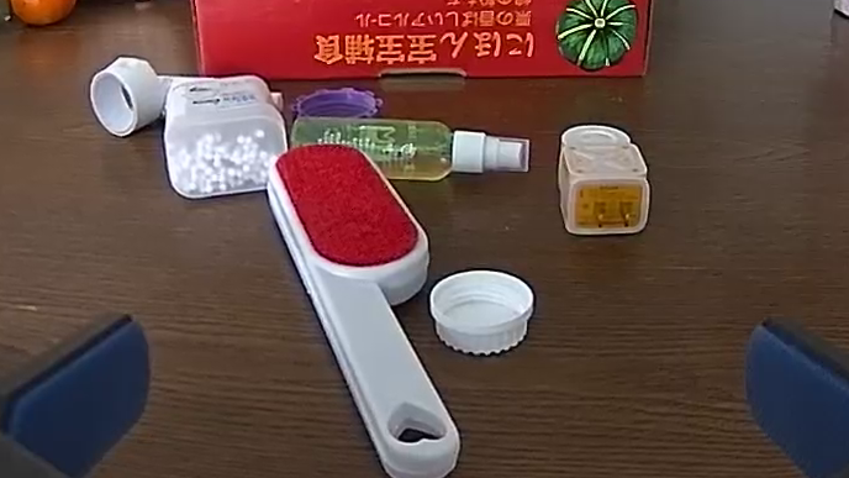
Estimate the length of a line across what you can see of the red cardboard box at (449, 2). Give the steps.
True size ≈ 32.4 cm
Opposite edges: (193, 5), (649, 1)
Size in the image = sqrt((649 - 193)^2 + (5 - 1)^2) = 456 px
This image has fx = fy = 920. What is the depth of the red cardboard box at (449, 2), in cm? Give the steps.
Depth = focal length * true size / size in the image = 920 * 32.4 / 456 = 65.4 cm
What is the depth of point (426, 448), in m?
0.282
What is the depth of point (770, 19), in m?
0.807
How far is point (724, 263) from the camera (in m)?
0.421
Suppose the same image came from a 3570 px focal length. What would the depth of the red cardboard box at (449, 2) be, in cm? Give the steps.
Depth = focal length * true size / size in the image = 3570 * 32.4 / 456 = 253.7 cm
